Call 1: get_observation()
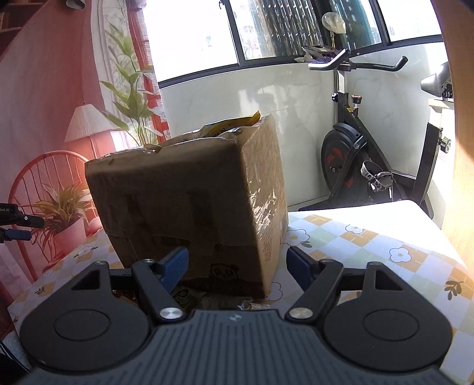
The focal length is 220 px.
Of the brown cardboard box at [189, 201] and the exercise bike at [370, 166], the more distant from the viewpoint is the exercise bike.
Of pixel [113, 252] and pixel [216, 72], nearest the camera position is pixel [113, 252].
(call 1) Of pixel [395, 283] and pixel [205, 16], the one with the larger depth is pixel [205, 16].
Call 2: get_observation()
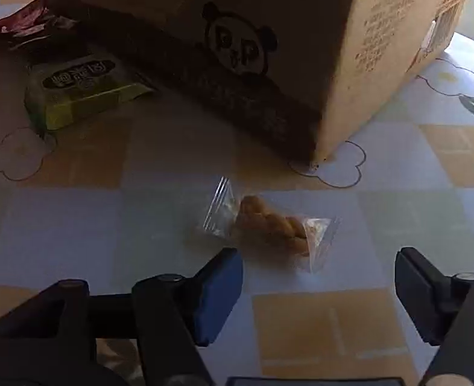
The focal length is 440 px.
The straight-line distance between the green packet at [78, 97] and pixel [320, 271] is 0.153 m.
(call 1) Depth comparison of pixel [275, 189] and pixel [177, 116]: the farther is pixel [177, 116].
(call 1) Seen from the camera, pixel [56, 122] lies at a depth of 0.517 m.
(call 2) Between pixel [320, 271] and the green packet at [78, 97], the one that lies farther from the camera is the green packet at [78, 97].
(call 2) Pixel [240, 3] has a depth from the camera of 0.188 m.
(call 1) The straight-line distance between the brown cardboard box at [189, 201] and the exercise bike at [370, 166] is 0.747 m.
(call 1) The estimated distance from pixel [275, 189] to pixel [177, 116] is 1.108 m.
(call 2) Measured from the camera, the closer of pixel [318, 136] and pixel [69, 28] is pixel [318, 136].
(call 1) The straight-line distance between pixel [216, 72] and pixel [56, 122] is 1.063 m.
